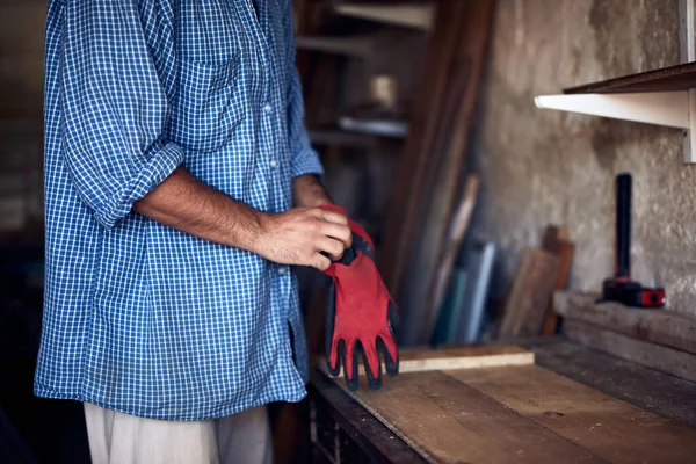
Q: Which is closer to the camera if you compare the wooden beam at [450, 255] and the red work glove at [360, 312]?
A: red work glove
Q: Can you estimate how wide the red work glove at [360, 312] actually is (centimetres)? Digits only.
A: 10.1
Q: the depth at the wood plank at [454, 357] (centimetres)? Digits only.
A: 175.0
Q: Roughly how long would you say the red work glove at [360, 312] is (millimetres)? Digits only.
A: 275
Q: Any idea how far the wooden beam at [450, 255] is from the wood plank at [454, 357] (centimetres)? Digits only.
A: 72.1
